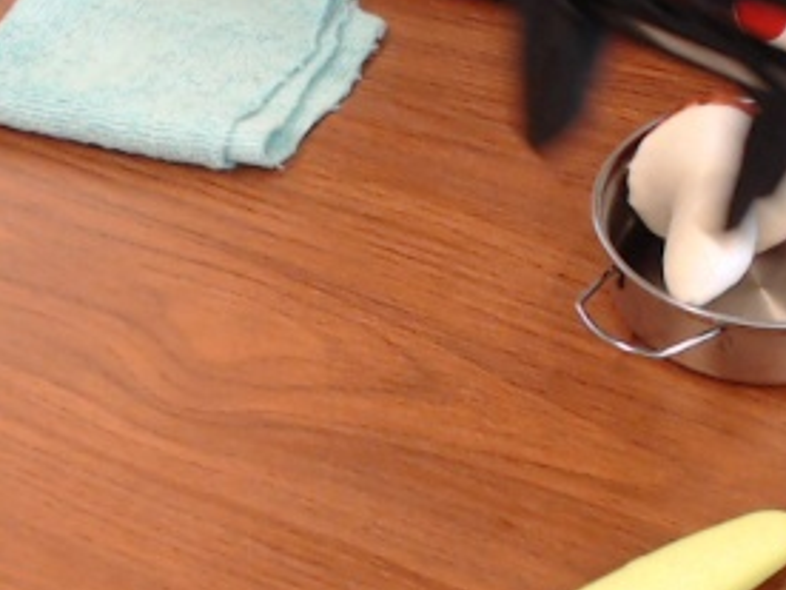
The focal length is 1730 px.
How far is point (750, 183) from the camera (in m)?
0.41
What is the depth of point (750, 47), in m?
0.40
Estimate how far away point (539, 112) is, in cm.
43.7
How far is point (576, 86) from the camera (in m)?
0.44
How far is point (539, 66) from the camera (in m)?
0.43
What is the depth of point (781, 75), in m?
0.39
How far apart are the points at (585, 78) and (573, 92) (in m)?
0.005
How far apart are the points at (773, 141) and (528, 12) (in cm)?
6.9
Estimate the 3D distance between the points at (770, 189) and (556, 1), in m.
0.07
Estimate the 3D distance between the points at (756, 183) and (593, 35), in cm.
6.2
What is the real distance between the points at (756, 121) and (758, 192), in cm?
1.9
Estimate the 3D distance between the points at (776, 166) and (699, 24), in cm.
3.8
